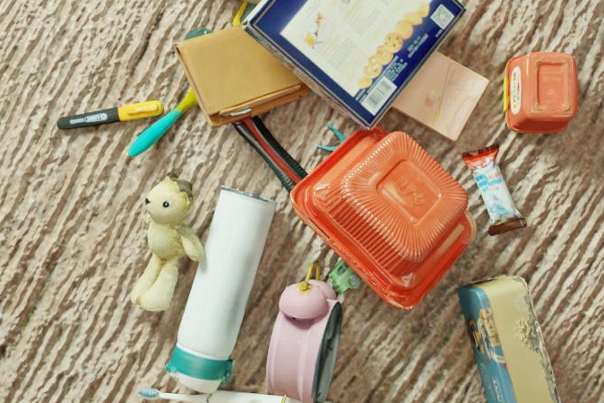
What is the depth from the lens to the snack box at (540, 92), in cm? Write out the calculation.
Opposite edges: (540, 52), (540, 133)
Actual size across the line of sight ≈ 9.4 cm
Size in pixels = 133 − 52 = 81 px
Focal length ≈ 820 px
Depth = focal length × actual size ÷ size in pixels = 820 × 9.4 ÷ 81 = 95.2 cm
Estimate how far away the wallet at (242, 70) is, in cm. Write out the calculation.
Opposite edges: (208, 123), (304, 84)
Actual size across the line of sight ≈ 11.9 cm
Size in pixels = √((304 − 208)² + (123 − 84)²) = 104 px
Depth = focal length × actual size ÷ size in pixels = 820 × 11.9 ÷ 104 = 93.8 cm
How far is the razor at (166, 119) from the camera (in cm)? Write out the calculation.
Opposite edges: (127, 156), (195, 95)
Actual size across the line of sight ≈ 10.6 cm
Size in pixels = √((195 − 127)² + (156 − 95)²) = 91 px
Depth = focal length × actual size ÷ size in pixels = 820 × 10.6 ÷ 91 = 95.5 cm
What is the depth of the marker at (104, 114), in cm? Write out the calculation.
Opposite edges: (56, 124), (163, 107)
Actual size across the line of sight ≈ 12.6 cm
Size in pixels = √((163 − 56)² + (124 − 107)²) = 108 px
Depth = focal length × actual size ÷ size in pixels = 820 × 12.6 ÷ 108 = 95.7 cm
